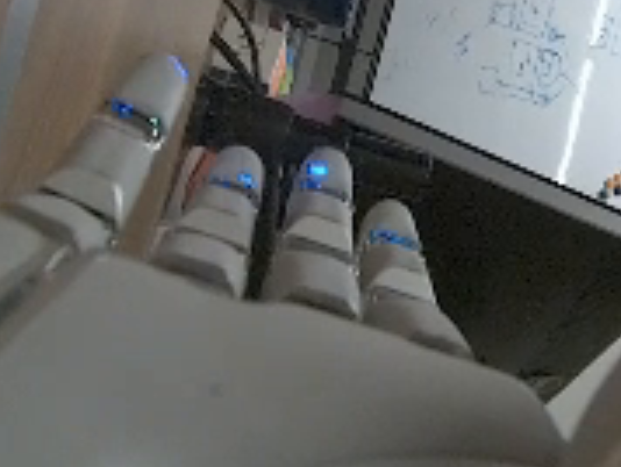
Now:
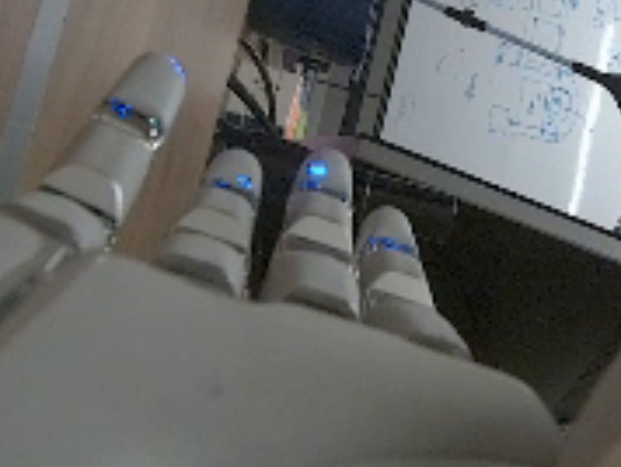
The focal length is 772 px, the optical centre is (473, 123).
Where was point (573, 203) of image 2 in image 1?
[561, 167]
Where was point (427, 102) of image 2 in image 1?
[417, 61]
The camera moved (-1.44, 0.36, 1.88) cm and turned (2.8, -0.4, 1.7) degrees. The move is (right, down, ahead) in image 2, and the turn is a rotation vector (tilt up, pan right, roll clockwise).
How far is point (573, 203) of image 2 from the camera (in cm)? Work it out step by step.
Match in image 1: (561, 167)
Lens distortion: small
With the camera's turn undone = (561, 167) rotated by (-2.8, 0.4, -1.7) degrees = (569, 202)
Parallax in x = 569 − 573 = -4 px, too small to triangulate
Depth by eye ≈ 207.6 cm
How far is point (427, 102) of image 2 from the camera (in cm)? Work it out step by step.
Match in image 1: (417, 61)
Lens distortion: small
With the camera's turn undone = (417, 61) rotated by (-2.8, 0.4, -1.7) degrees = (421, 100)
Parallax in x = 421 − 427 = -6 px, too small to triangulate
Depth by eye ≈ 203.2 cm
